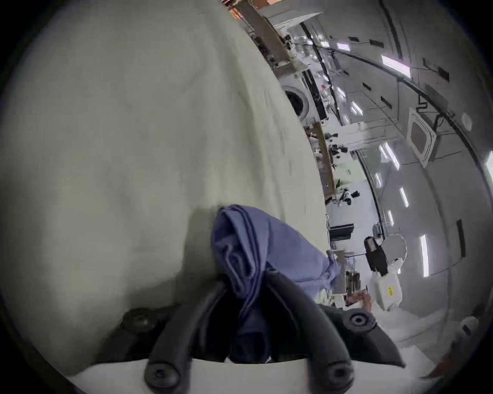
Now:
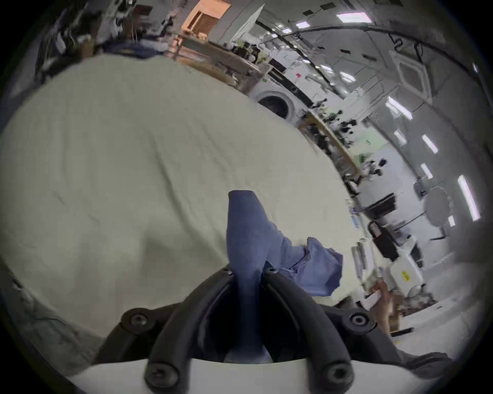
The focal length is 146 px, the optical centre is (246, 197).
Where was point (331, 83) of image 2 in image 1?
[338, 107]
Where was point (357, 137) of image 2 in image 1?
[341, 163]
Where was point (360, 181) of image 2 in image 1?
[329, 202]
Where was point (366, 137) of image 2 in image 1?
[349, 167]
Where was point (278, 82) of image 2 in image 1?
[306, 84]
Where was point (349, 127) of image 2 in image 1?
[338, 151]
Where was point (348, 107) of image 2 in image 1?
[344, 134]
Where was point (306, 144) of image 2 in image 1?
[309, 148]
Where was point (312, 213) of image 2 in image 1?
[313, 214]
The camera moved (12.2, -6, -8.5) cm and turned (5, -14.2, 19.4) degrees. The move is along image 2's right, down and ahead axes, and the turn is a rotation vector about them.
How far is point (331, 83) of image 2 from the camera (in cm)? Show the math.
Match in image 1: (338, 107)
Lens distortion: too large to triangulate
Depth by eye ≈ 516.0 cm
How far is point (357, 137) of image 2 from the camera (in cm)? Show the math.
Match in image 1: (341, 163)
Lens distortion: too large to triangulate
Depth by eye ≈ 409.2 cm
